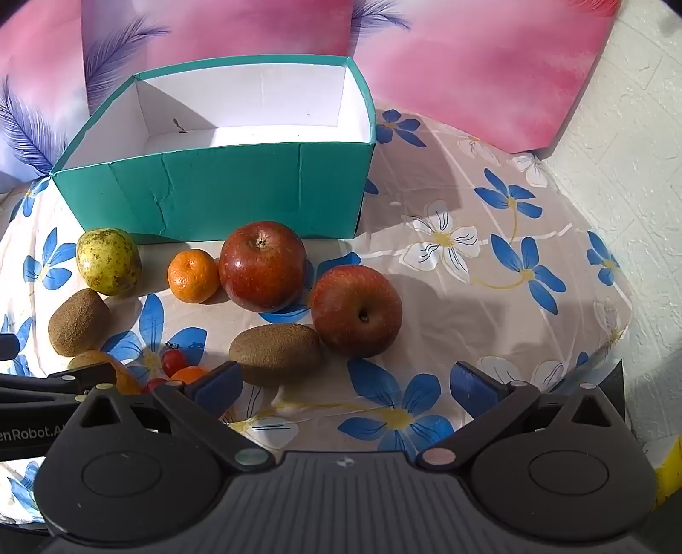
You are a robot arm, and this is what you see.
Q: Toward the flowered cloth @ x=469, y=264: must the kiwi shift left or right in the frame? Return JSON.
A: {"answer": "right"}
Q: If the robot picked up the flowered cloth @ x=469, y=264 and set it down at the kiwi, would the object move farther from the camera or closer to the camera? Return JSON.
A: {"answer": "closer"}
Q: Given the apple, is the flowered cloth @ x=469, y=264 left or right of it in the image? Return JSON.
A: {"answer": "right"}
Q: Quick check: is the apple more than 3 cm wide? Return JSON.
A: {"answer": true}
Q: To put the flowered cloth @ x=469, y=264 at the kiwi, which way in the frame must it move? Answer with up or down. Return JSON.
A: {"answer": "down"}
